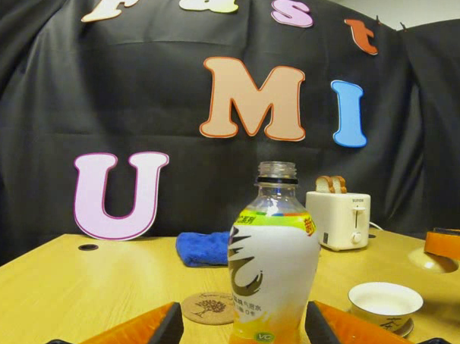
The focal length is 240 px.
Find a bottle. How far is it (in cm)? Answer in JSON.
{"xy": [272, 279], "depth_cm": 14.7}
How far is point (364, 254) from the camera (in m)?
0.59
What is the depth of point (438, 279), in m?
0.39
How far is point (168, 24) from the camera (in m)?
0.56
